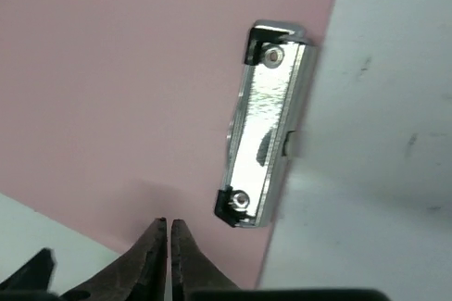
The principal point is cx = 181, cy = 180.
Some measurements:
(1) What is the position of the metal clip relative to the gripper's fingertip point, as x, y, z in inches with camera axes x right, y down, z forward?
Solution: (1.9, -2.8, 0.2)
